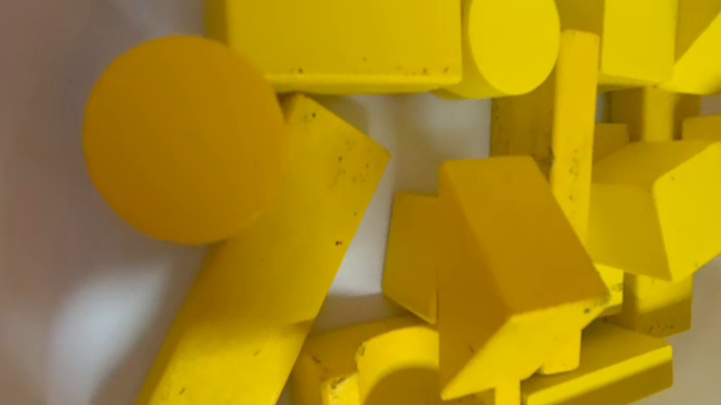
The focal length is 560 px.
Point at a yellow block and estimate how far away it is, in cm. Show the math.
Location: (243, 322)
Edges: (200, 271), (311, 323)
Apparent size = √((311 - 200)² + (323 - 271)²) = 123 px
Actual size ≈ 2.9 cm
Distance = focal length · actual size / apparent size = 560 · 2.9 / 123 = 13.2 cm
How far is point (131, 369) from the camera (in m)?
0.136
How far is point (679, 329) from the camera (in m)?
0.200
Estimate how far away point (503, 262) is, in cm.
11.9
